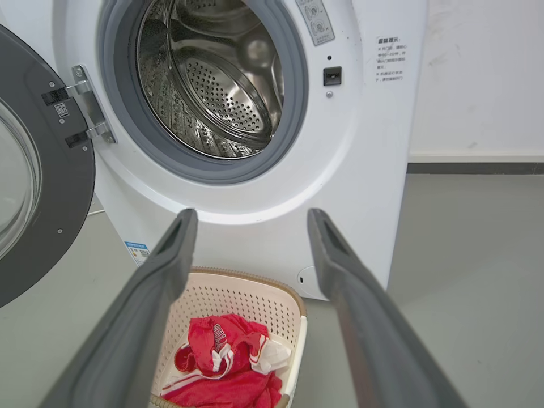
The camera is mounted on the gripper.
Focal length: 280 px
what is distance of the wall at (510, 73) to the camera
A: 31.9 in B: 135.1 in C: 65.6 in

A

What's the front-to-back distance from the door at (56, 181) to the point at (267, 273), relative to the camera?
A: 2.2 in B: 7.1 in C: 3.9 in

B

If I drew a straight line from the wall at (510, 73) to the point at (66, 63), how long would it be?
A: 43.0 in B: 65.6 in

A

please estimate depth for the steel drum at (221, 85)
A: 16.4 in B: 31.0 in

B

